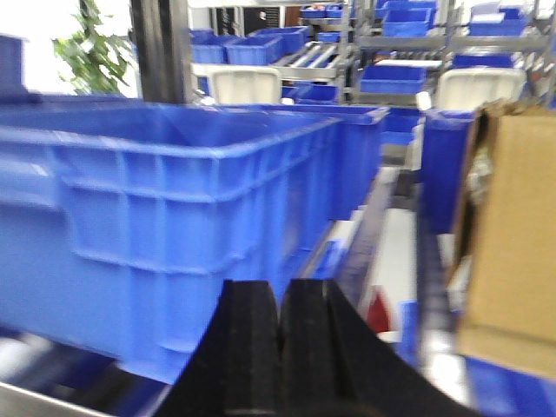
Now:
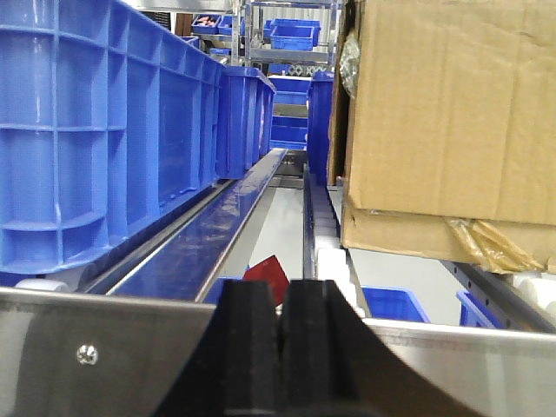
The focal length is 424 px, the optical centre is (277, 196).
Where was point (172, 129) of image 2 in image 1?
[293, 207]
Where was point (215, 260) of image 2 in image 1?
hidden
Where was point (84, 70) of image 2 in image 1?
[230, 213]
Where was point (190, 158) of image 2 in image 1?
[307, 220]
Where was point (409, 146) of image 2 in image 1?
[542, 270]
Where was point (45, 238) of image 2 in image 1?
hidden
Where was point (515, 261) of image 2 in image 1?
out of view
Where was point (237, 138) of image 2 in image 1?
[350, 182]
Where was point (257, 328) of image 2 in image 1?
on the gripper
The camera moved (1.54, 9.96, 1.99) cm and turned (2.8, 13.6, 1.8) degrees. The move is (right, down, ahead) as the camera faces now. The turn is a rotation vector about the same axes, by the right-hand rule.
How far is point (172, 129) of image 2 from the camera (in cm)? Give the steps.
Same point in image 1: (293, 207)
Lens distortion: small
With the camera's turn undone = (293, 207) rotated by (-2.8, -13.6, -1.8) degrees = (192, 229)
Shift in y = 229 - 129 = 100 px
Pixels from centre = 229 - 196 = 33 px
Depth = (focal length × move down - pixels from centre × move ahead) / shift = (424 × 9.96 - 33 × 1.99) / 100 = (4223.04 - 65.67) / 100 = 4157.37 / 100 = 41.6 cm
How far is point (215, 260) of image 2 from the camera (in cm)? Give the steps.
Same point in image 1: hidden, so can't triangulate
Depth ≈ 30.9 cm
